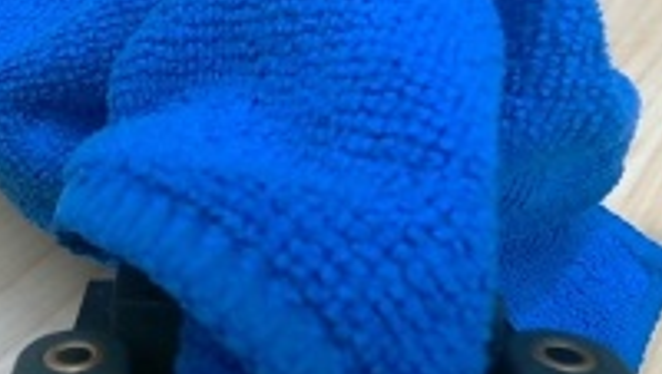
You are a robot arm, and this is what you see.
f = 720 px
Do you think the point at (77, 263) or the point at (640, 180) is closer to the camera?
(a) the point at (640, 180)
(b) the point at (77, 263)
b
Can you tell how far the point at (349, 292) is from the camera?
(a) 109 millimetres
(b) 40 millimetres
(c) 66 millimetres
(d) 179 millimetres
c
Is the point at (31, 114) more distant from the camera than 50 millimetres?
(a) No
(b) Yes
b
Distance of the point at (44, 302) from the lens?
(a) 134 millimetres
(b) 245 millimetres
a
Which of the point at (44, 183) and the point at (14, 226) is at the front, depth-wise?
(a) the point at (44, 183)
(b) the point at (14, 226)
a
